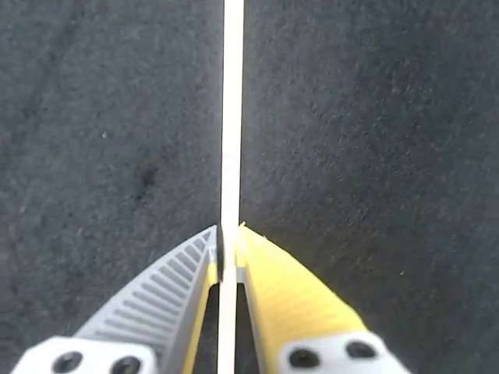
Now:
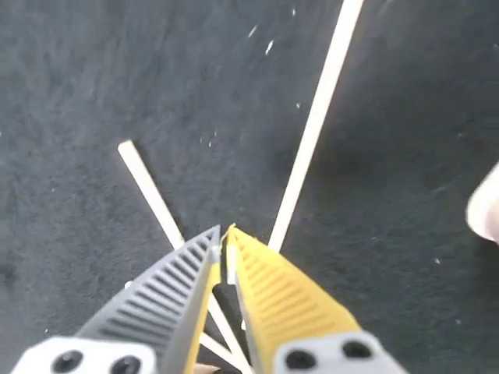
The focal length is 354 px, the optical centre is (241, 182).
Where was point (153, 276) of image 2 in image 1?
on the gripper
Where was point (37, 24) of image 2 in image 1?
out of view
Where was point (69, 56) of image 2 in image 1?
out of view
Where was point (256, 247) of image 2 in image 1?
moved
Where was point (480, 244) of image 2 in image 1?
out of view
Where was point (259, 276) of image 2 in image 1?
moved
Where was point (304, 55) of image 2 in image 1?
out of view
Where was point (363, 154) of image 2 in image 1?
out of view
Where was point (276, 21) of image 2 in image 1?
out of view
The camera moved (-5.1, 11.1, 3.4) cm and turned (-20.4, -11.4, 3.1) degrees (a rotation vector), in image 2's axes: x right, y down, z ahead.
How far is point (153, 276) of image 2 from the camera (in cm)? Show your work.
Match in image 1: it moves with the camera, so can't triangulate
Depth ≈ 10.3 cm
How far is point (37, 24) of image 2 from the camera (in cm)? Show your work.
Match in image 1: out of view, so can't triangulate
Depth ≈ 12.4 cm
